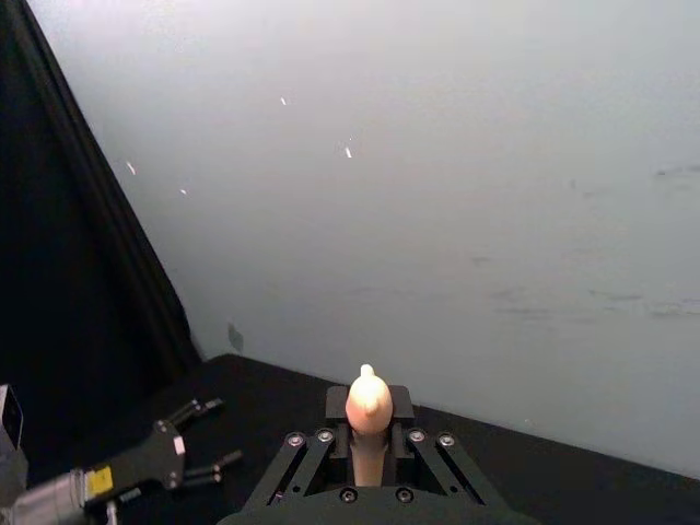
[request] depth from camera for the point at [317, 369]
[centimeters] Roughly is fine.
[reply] 75 centimeters.
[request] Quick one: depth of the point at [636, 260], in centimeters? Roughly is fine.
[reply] 35 centimeters.
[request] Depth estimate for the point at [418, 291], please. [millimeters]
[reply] 519 millimeters.
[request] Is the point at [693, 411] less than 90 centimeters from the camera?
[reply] Yes.
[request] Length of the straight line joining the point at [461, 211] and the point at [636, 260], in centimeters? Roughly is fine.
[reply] 16 centimeters.
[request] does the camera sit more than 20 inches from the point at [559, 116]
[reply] No.
